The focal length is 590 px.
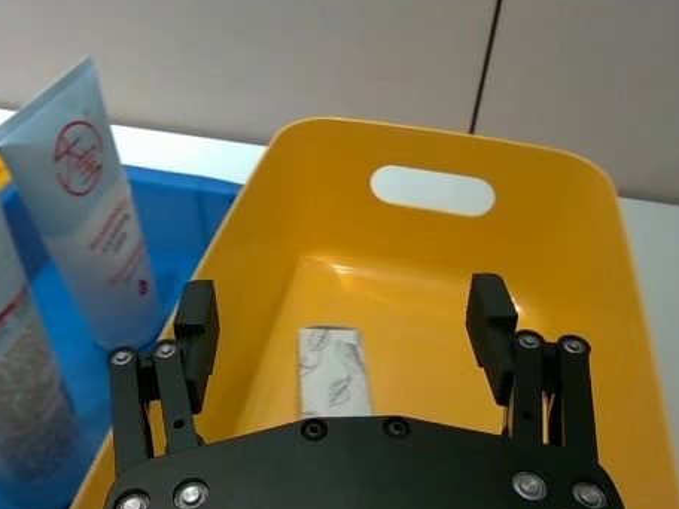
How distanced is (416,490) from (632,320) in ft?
0.634

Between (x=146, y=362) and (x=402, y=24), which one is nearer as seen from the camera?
(x=146, y=362)

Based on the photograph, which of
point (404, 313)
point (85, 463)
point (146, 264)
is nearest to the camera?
point (85, 463)

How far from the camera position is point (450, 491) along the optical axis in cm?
10.9

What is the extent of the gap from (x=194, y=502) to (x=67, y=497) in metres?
0.233

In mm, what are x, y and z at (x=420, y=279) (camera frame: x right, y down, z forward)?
(59, 18, 431)

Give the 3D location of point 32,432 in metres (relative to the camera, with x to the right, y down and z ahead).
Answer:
(-0.140, 0.081, 0.264)

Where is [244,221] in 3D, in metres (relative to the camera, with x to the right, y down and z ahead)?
(-0.052, -0.019, 0.319)

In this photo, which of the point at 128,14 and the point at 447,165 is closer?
the point at 447,165

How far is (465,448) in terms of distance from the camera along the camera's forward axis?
0.118 meters

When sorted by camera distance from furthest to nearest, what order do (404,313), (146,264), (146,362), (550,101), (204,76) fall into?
(204,76) > (550,101) > (404,313) > (146,264) > (146,362)

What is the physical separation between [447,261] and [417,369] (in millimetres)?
86

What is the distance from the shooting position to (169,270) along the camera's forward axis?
0.433 meters

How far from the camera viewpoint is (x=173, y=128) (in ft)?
1.849

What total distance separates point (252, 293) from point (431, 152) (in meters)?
0.140

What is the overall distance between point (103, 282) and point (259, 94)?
0.256 metres

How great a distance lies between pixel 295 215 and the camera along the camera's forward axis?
40.6 cm

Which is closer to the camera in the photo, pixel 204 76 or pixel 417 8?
pixel 417 8

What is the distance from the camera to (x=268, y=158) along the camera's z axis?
1.129ft

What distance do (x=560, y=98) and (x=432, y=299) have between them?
0.191 meters

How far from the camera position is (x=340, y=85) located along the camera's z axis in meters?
0.492

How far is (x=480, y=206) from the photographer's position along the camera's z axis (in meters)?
0.495

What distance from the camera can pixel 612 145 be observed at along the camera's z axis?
1.572 feet
